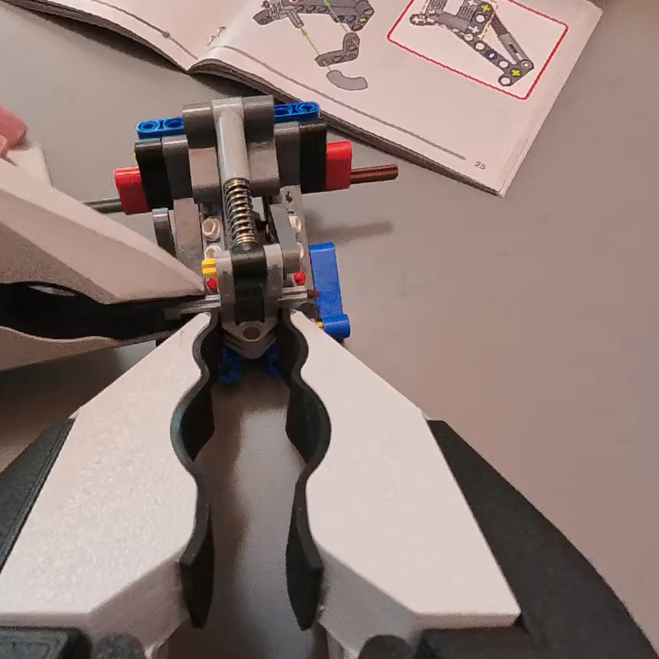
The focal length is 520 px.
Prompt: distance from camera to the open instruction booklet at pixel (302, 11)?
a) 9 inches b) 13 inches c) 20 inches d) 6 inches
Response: a)

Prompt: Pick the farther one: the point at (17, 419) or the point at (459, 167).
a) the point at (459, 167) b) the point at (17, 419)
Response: a)

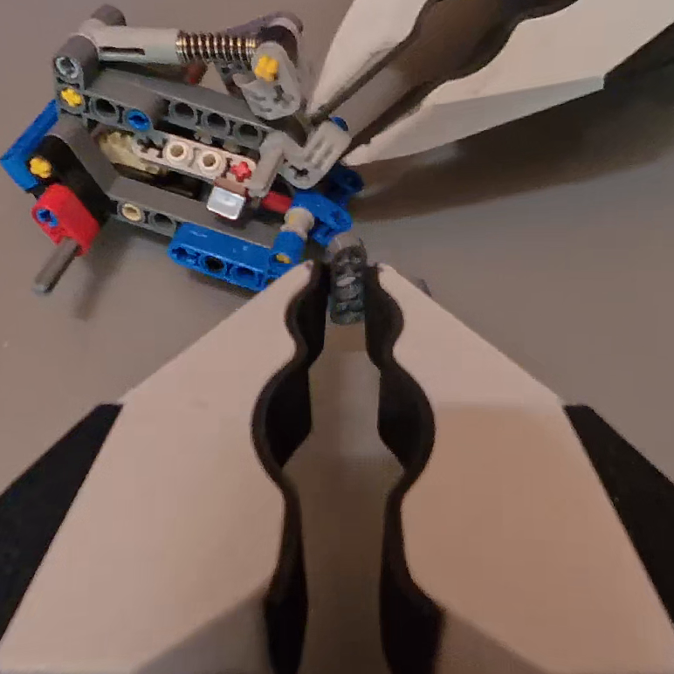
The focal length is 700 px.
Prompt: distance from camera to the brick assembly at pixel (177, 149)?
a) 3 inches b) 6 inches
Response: b)

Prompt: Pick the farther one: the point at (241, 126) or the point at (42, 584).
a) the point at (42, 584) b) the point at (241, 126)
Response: b)

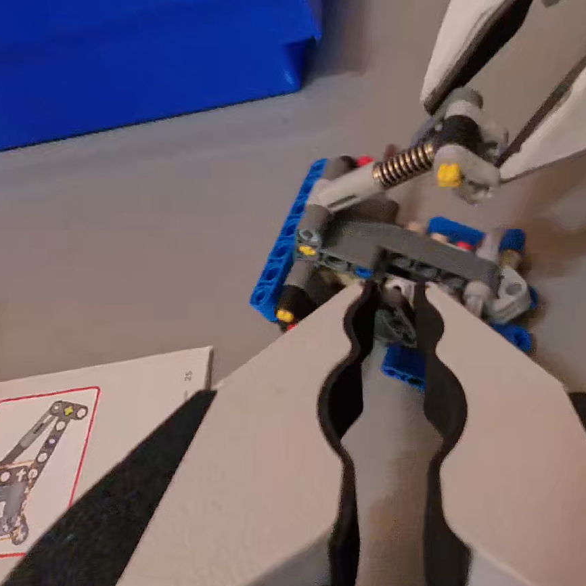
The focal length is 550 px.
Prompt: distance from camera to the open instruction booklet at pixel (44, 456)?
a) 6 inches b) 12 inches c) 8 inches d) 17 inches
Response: c)

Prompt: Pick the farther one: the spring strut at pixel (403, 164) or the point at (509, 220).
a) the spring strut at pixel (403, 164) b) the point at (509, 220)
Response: b)

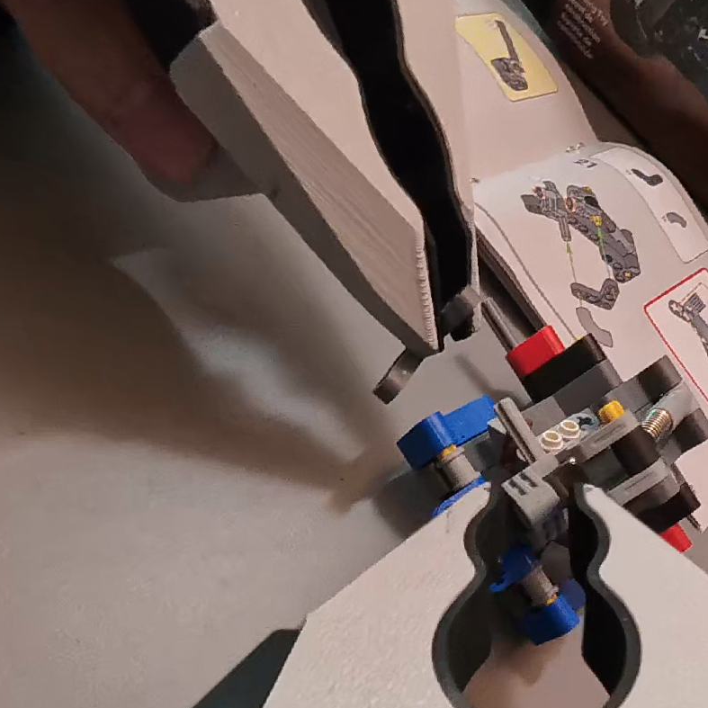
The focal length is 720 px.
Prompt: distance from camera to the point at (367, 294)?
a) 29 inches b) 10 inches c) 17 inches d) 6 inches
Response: d)

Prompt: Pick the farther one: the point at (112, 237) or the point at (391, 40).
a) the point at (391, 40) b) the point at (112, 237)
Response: b)

